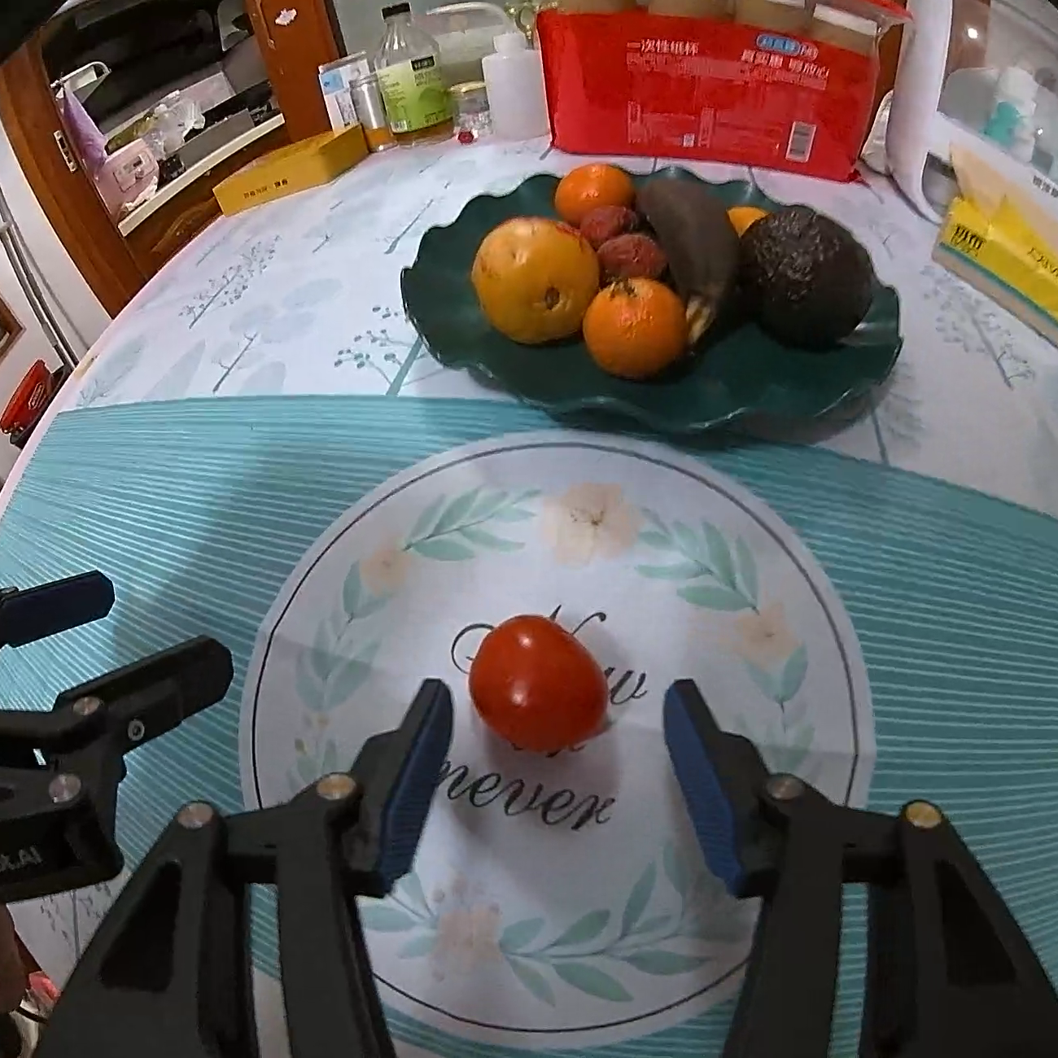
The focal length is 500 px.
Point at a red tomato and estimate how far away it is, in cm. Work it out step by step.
Position in the image: (539, 688)
Endpoints: (486, 636), (589, 738)
Apparent size = sqrt((589 - 486)^2 + (738 - 636)^2) = 145 px
Physical size ≈ 3.6 cm
Distance from the camera = focal length * physical size / apparent size = 500 * 3.6 / 145 = 12.4 cm
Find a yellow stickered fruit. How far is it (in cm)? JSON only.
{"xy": [535, 273], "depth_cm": 16.1}
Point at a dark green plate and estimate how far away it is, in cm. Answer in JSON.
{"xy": [739, 373], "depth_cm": 18.1}
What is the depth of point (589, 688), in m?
0.117
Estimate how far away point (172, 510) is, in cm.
18.6
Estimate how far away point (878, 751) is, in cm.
12.0
